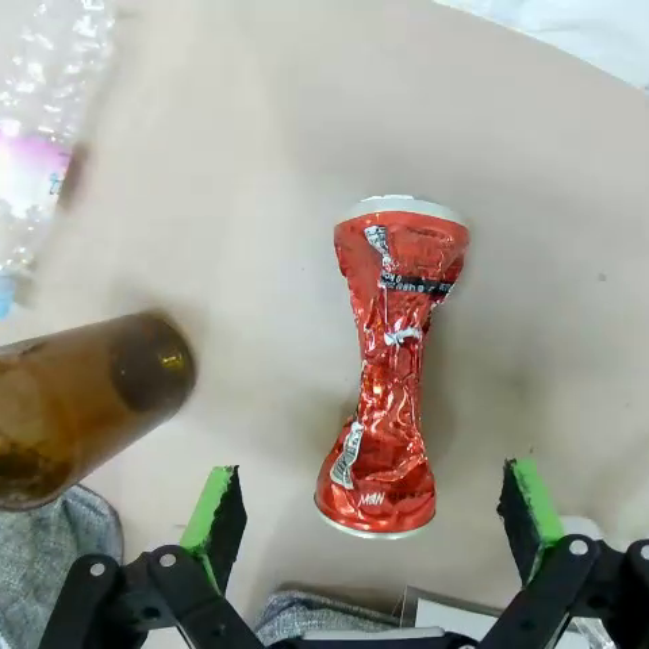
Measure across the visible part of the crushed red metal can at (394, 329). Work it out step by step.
Actual size ≈ 12.3 cm
Edge pixels: (379, 534), (404, 197)
Apparent size = sqrt((404 - 379)^2 + (534 - 197)^2) = 338 px
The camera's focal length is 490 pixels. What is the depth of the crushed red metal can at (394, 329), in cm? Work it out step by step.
Distance = focal length * actual size / apparent size = 490 * 12.3 / 338 = 17.8 cm
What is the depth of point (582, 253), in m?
0.20
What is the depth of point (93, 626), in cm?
6.9
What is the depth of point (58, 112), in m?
0.22
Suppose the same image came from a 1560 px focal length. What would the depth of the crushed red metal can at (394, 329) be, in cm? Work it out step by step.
Distance = focal length * actual size / apparent size = 1560 * 12.3 / 338 = 56.8 cm
